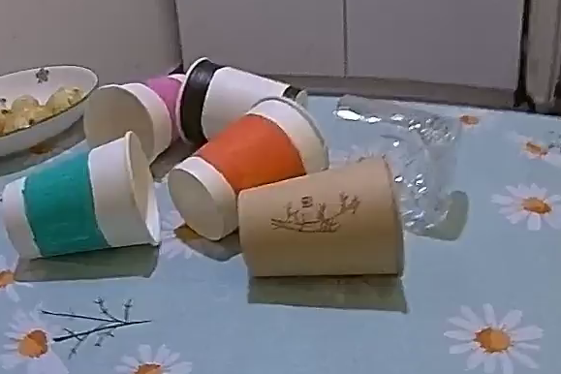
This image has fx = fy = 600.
between the brown kraft cup at (320, 219) and the orange-banded cup at (250, 169) which is further from camera
Options: the brown kraft cup | the orange-banded cup
the orange-banded cup
Could you figure out which of the teal-banded cup at (85, 200) and the black-banded cup at (231, 98) is farther away?
Options: the teal-banded cup | the black-banded cup
the black-banded cup
closer to camera: the blue daisy cloth at (352, 362) or the pink-banded cup at (139, 112)?
Options: the pink-banded cup | the blue daisy cloth
the blue daisy cloth
Please, the length of the brown kraft cup at (320, 219)?
Options: 0.04 m | 0.09 m | 0.19 m
0.09 m
Tell me the width of the brown kraft cup at (320, 219) in the real world.
Options: 0.06 m | 0.08 m
0.06 m
